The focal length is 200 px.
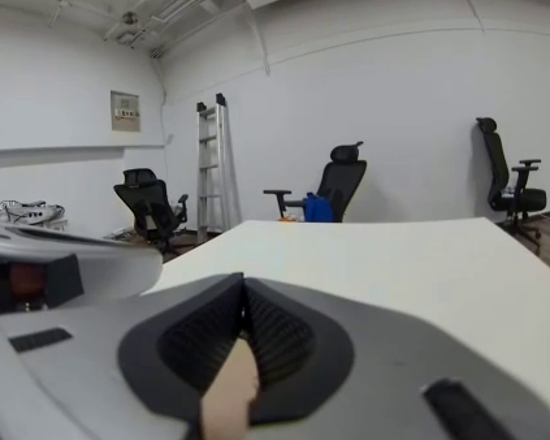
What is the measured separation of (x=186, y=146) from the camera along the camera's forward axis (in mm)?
2547

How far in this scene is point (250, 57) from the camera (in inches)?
74.65

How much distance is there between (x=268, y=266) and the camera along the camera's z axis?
454mm

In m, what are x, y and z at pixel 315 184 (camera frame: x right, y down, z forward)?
(0.460, -0.391, 2.187)

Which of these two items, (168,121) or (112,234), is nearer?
(112,234)

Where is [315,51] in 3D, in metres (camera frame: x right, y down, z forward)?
(0.531, -1.829, 1.686)

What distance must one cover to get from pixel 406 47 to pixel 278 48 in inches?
57.14

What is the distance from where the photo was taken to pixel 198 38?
1.94m

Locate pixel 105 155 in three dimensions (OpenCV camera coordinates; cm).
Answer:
(-211.5, -72.1, 180.9)

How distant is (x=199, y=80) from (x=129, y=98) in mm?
1062

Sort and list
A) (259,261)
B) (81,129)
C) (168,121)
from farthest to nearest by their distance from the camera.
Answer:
1. (168,121)
2. (81,129)
3. (259,261)

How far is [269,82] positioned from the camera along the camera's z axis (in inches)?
76.74

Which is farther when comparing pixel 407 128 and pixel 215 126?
pixel 215 126

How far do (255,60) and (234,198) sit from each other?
182.7 cm

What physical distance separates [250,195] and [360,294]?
224.8 centimetres

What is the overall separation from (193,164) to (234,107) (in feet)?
3.44

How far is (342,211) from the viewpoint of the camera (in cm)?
138.7

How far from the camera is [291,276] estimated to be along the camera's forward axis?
406 millimetres

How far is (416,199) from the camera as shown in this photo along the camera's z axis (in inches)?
74.76

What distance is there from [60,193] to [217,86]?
7.788 ft

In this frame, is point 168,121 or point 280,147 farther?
point 168,121

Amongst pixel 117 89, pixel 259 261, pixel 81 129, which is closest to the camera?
pixel 259 261

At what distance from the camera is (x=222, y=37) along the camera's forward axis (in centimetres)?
186.6
